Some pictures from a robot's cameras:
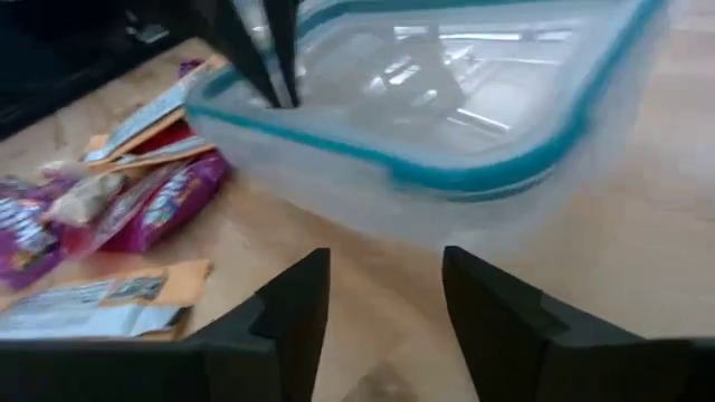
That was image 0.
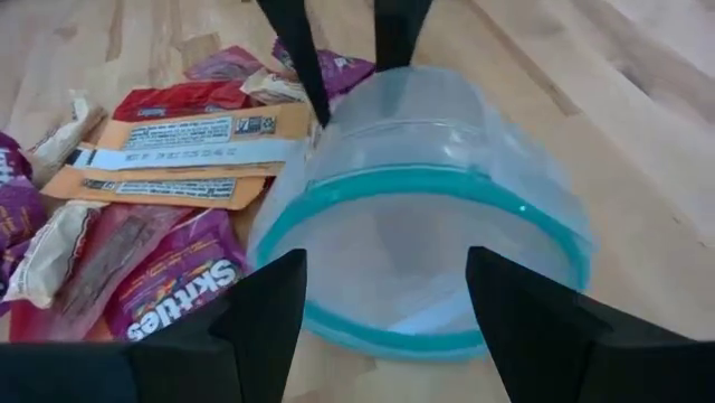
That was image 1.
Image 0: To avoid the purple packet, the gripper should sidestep right.
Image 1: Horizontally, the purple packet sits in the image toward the left.
